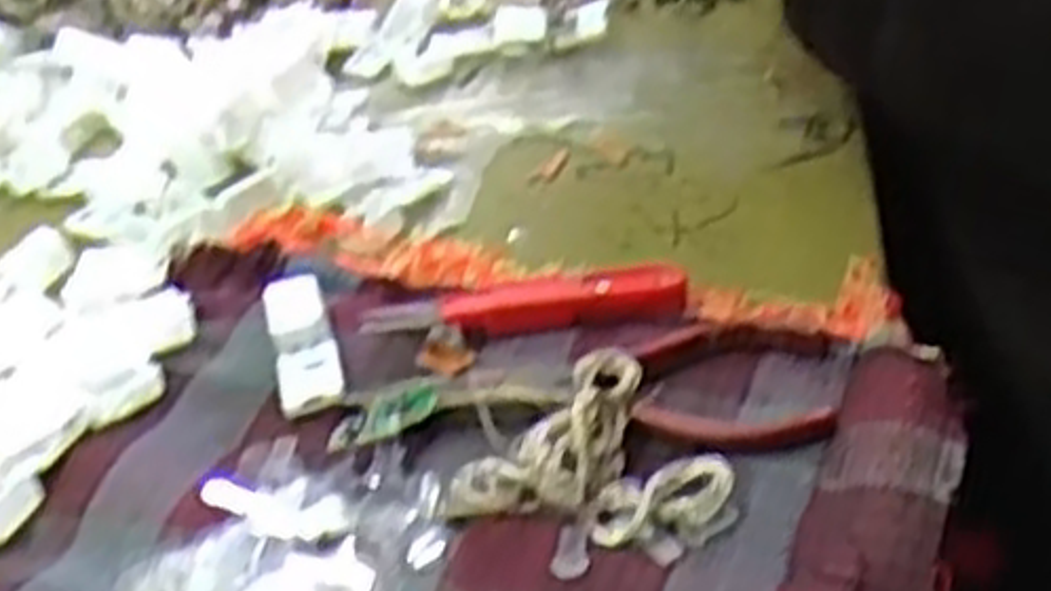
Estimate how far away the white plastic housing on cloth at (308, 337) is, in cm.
48.6
